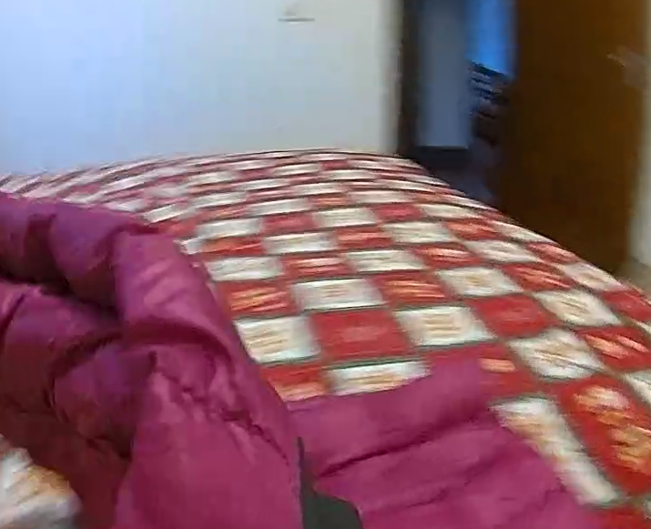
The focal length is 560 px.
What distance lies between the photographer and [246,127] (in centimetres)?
233.7

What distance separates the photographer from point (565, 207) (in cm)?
263.5

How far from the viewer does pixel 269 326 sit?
0.584 meters

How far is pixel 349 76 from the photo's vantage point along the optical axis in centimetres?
241.5

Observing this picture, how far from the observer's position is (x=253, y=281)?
689 mm

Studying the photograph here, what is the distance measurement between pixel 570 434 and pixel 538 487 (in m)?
0.130

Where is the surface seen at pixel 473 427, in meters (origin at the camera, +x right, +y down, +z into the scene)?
(0.105, 0.109, 0.367)

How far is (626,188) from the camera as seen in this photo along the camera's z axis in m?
2.211

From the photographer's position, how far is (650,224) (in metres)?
2.192

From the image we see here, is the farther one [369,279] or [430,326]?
[369,279]

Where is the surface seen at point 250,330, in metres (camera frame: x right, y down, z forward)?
(-0.076, 0.068, 0.571)

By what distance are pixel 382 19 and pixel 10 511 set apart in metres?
2.468

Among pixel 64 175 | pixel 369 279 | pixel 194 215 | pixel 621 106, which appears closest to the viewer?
pixel 369 279

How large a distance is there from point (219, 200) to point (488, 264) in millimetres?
525

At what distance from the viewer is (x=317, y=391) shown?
480mm

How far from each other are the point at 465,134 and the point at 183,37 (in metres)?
3.014

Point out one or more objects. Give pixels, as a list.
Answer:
- magenta quilted puffer jacket (86, 336)

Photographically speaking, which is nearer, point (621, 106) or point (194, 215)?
point (194, 215)
